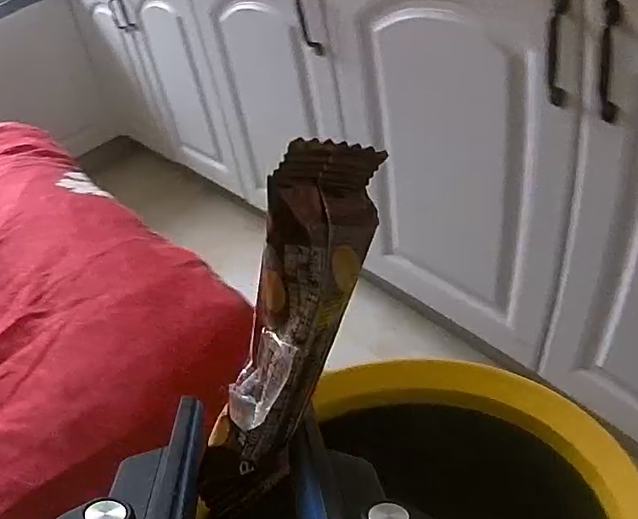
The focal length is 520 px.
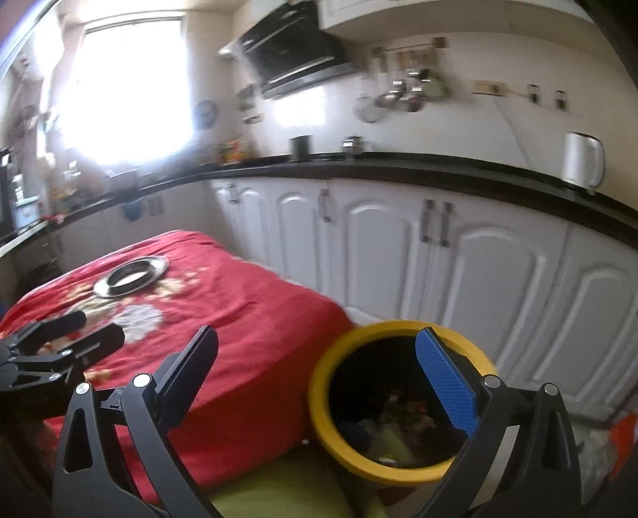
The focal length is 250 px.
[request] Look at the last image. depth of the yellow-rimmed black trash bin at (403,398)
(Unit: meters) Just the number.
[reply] 0.424
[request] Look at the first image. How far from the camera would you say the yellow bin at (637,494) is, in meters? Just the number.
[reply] 0.215
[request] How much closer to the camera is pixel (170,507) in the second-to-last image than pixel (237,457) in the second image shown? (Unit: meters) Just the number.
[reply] 0.102
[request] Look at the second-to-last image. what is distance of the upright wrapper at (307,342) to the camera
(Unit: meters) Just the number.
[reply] 0.086
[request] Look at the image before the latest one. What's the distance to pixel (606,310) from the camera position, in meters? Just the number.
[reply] 0.592
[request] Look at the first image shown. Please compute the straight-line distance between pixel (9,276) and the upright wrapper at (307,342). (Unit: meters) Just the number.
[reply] 0.334
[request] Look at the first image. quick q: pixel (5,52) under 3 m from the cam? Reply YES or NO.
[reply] YES
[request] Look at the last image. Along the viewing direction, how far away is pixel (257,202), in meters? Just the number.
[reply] 1.238
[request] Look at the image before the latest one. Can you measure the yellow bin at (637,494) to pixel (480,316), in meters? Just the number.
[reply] 0.602
